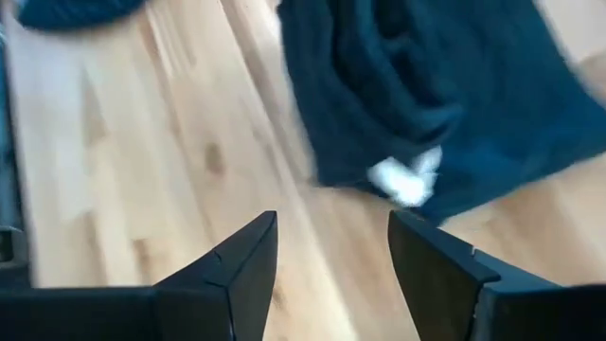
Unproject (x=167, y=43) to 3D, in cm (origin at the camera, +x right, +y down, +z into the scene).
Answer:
(-15.5, -14.4, 34.0)

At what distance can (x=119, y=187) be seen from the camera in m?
0.323

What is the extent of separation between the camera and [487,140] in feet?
0.718

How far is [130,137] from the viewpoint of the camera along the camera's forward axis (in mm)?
331

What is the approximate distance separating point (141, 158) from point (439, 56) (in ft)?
0.975

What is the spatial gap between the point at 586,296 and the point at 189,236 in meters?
0.290

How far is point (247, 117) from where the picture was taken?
0.291m

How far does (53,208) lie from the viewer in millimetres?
348

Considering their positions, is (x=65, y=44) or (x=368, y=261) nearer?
(x=368, y=261)

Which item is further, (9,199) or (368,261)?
(9,199)

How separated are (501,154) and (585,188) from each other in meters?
0.056

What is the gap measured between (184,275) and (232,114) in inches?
9.86

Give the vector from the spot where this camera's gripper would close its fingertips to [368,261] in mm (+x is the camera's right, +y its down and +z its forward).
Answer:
(38, 50, 126)

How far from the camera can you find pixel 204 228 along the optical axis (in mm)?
283

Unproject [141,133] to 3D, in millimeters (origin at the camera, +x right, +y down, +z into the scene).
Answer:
(-176, -42, 328)

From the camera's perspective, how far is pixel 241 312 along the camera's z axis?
6.6cm

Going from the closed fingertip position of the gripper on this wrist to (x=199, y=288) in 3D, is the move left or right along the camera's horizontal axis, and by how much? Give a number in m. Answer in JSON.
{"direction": "left", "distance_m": 0.030}

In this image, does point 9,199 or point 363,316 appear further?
point 9,199

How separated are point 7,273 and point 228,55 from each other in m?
0.326

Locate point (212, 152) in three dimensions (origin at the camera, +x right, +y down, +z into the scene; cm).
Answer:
(-9.0, -1.9, 29.6)

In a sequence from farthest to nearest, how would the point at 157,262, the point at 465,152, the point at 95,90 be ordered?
the point at 95,90 → the point at 157,262 → the point at 465,152

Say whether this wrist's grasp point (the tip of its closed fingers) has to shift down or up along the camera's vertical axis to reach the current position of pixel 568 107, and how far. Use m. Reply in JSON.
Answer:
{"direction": "up", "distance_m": 0.062}

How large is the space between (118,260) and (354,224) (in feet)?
0.789

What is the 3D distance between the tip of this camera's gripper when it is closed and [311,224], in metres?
0.147

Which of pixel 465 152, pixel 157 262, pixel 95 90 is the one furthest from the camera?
pixel 95 90

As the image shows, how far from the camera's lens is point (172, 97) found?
12.72 inches

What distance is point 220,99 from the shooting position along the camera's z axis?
0.304m
